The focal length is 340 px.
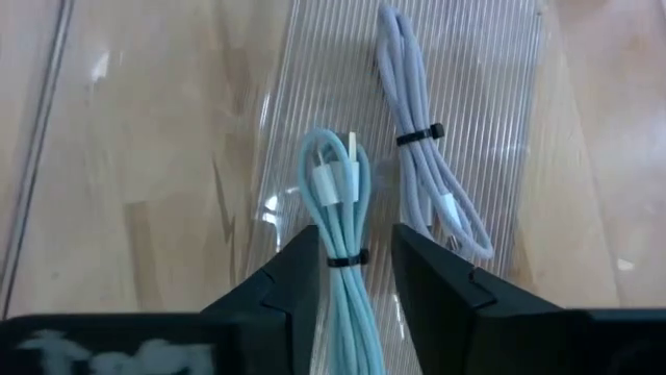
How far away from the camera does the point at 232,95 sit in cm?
14.4

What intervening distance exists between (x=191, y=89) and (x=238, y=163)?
0.123 feet

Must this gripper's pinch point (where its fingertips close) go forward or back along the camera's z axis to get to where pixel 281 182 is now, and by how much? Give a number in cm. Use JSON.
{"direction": "forward", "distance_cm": 2.8}

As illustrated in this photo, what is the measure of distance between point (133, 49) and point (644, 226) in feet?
0.771

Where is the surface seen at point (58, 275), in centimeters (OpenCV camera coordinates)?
(-11.3, 3.6, 13.8)

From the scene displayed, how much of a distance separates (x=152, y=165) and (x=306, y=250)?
3.61 inches

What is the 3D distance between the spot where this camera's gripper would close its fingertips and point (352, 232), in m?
0.007

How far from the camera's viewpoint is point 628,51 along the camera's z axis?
0.489ft

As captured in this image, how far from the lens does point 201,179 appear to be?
14.2 centimetres

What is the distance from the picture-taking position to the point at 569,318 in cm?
4.3

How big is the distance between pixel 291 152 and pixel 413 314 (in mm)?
77

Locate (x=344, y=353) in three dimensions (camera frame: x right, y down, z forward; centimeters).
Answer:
(0.4, 5.6, 11.5)

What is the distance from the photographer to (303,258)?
8.1 cm

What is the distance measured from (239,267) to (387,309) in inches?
2.45

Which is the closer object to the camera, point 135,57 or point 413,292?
point 413,292

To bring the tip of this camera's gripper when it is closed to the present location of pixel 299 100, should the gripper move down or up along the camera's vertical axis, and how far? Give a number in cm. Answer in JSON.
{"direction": "up", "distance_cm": 5.5}

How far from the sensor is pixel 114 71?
0.143m

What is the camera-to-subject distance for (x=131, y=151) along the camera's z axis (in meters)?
0.142

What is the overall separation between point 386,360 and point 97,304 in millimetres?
121

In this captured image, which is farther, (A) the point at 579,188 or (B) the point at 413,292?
(A) the point at 579,188

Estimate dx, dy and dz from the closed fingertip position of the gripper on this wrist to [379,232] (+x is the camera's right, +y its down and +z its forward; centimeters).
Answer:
(0.8, -0.1, 2.5)

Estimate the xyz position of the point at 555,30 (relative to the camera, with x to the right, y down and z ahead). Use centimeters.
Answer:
(9.9, -6.9, 14.8)

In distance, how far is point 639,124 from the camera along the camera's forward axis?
14.8 centimetres

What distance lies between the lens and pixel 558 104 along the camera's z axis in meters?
0.147
